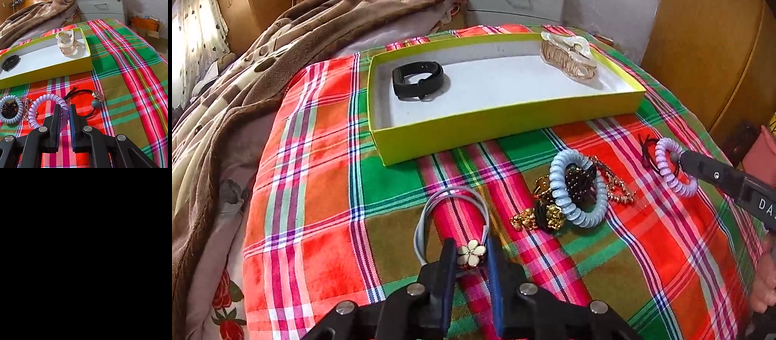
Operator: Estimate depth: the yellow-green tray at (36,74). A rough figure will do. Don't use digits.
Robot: nineteen centimetres
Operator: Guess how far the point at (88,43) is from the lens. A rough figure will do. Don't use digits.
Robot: twenty-eight centimetres
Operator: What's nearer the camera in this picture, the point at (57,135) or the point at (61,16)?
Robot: the point at (57,135)
